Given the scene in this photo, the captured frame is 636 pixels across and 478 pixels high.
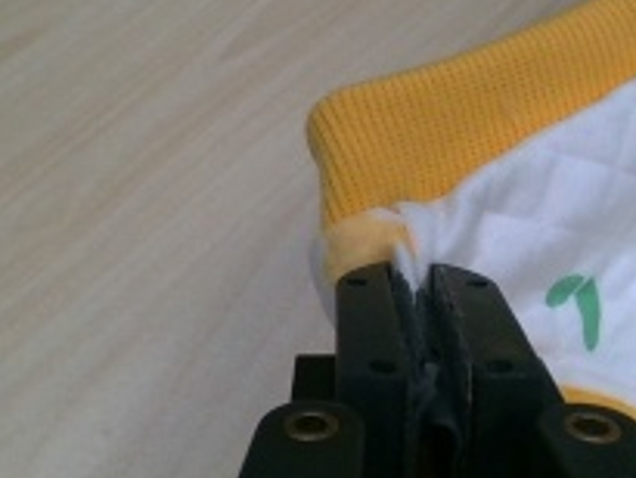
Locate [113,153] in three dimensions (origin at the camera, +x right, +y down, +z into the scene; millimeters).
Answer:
(-62, -26, 211)

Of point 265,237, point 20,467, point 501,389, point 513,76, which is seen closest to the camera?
point 501,389

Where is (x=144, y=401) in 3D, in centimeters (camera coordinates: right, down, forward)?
(-4.5, 4.2, 17.4)

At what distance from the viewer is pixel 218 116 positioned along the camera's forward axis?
8.51 inches

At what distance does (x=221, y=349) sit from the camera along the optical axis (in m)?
0.179

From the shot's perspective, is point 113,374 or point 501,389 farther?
point 113,374

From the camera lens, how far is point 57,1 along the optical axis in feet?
0.796

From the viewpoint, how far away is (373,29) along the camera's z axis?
0.231 metres

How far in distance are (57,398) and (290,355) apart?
6.1 centimetres

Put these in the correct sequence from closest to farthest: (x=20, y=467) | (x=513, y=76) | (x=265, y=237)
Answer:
(x=513, y=76), (x=20, y=467), (x=265, y=237)

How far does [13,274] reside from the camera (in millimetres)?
193

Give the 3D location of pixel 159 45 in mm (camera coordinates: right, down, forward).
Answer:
(-52, -64, 231)

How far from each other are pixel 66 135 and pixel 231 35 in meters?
0.063

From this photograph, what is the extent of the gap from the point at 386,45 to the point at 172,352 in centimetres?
12.2

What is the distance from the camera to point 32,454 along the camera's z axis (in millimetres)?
168

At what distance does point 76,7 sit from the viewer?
0.241 m

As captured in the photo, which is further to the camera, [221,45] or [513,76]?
[221,45]

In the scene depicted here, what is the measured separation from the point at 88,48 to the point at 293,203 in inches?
3.63

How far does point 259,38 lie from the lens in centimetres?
23.1

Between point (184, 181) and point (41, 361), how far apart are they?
65 millimetres

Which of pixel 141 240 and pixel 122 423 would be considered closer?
pixel 122 423

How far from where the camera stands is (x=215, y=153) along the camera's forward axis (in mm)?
210

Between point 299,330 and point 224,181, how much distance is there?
53 mm
